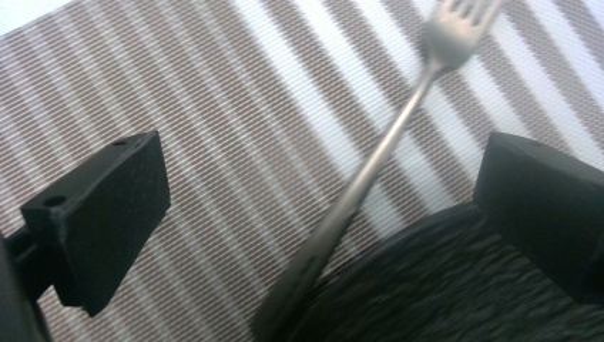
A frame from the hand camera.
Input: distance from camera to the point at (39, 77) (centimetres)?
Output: About 12 centimetres.
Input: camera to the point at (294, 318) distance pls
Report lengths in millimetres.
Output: About 100 millimetres.
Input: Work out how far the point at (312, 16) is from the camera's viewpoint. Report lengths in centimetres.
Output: About 13 centimetres.
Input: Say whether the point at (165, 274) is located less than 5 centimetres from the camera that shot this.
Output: No.
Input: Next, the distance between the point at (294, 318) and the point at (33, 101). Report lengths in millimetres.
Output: About 127 millimetres.
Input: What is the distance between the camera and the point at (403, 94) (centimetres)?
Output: About 13 centimetres.
